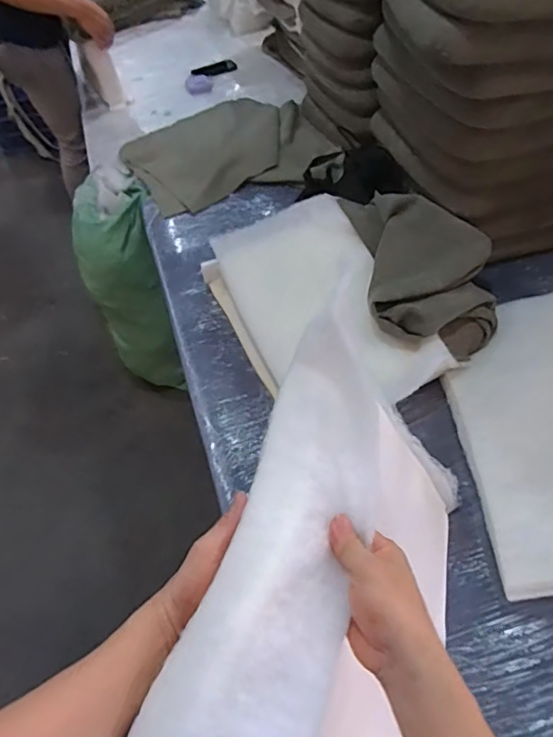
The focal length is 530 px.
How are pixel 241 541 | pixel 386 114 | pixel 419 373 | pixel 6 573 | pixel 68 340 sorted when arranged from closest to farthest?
pixel 241 541 → pixel 419 373 → pixel 386 114 → pixel 6 573 → pixel 68 340

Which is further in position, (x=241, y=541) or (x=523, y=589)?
(x=523, y=589)

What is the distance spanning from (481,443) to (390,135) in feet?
2.517

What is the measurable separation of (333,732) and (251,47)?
2230 millimetres

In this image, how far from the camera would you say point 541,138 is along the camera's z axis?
99.0 cm

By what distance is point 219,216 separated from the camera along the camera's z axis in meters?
1.355

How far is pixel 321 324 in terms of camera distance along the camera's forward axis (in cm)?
55.9

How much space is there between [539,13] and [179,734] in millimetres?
1027

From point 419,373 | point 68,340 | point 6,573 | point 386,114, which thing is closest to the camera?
point 419,373

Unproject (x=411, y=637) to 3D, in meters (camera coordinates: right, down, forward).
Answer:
(0.103, 0.206, 0.402)

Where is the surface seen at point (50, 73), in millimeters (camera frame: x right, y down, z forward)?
(-716, -937, 1669)

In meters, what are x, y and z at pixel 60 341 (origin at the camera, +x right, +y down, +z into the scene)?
(-0.827, -0.105, 2.015)

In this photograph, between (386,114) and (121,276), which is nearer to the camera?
(386,114)

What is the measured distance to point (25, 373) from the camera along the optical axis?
6.467ft

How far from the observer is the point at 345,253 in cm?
107.3

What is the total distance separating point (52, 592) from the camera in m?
1.580

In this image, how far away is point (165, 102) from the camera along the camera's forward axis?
5.906 ft

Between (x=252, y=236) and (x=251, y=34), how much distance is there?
54.71 inches

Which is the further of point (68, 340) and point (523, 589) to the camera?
point (68, 340)

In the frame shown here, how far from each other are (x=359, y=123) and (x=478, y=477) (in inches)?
37.02

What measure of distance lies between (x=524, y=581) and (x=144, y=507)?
1236mm

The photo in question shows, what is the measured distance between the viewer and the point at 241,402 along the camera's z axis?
1.009m

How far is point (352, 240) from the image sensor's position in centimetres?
109.0
